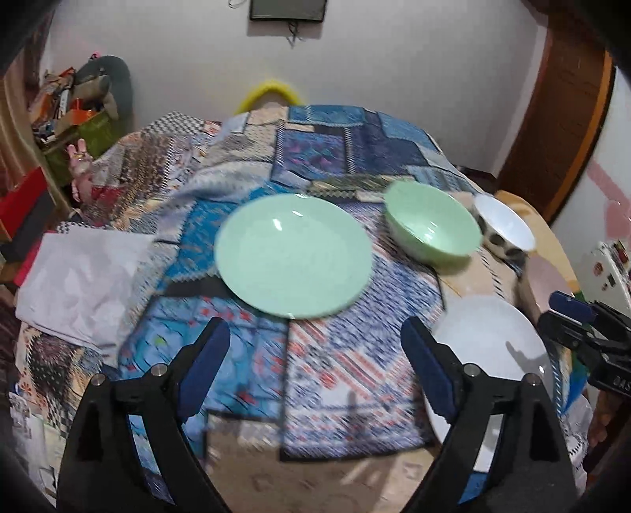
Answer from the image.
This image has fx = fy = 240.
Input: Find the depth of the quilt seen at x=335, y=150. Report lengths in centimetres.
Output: 62.1 centimetres
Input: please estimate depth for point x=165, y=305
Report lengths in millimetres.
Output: 237 millimetres
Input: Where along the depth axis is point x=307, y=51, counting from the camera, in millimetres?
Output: 1026 millimetres
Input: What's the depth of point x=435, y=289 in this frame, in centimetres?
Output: 25.3 centimetres
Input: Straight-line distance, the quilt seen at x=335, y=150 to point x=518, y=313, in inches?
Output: 22.7 inches
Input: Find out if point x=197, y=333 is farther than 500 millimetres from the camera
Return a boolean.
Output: False
